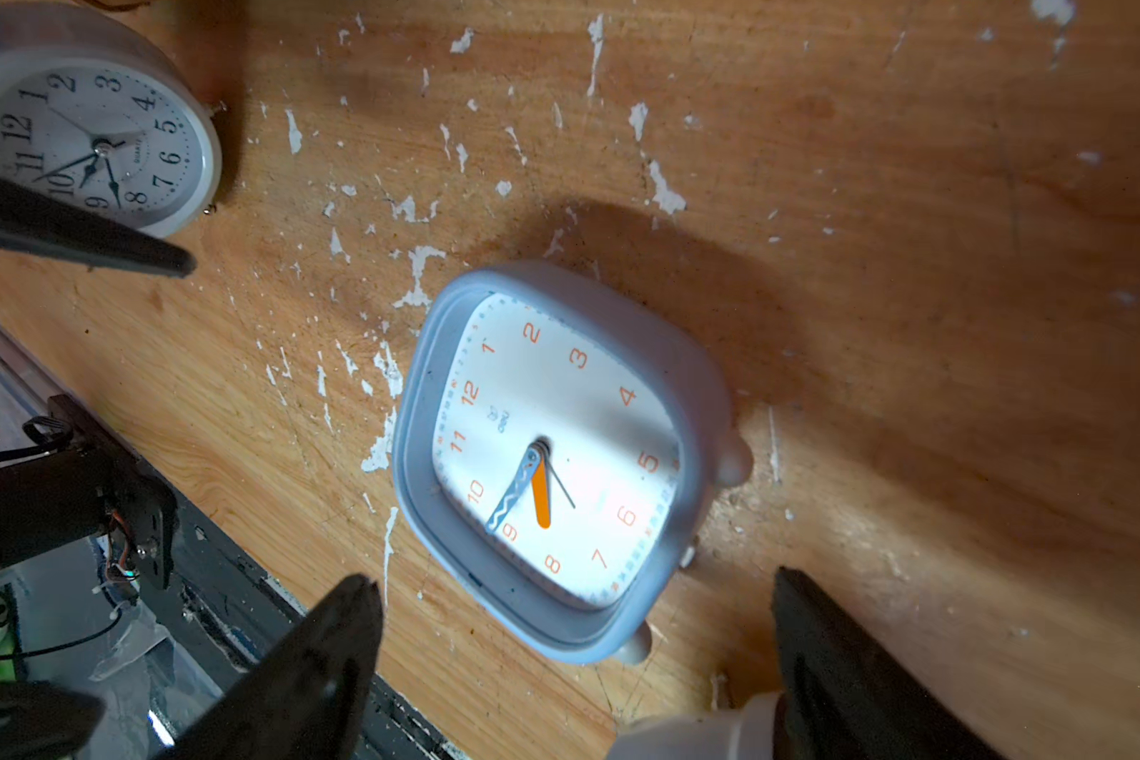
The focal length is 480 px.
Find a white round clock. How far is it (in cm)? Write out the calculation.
Location: (566, 442)
Edge pixels: (409, 376), (693, 537)
Span in the image = √((693 - 409)² + (537 - 376)²) = 326 px
Physical span ≈ 9.4 cm
Depth = focal length × physical span / span in the image = 480 × 9.4 / 326 = 13.8 cm
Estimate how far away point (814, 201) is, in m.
0.124
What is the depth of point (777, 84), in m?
0.125
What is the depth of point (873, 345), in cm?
12.1
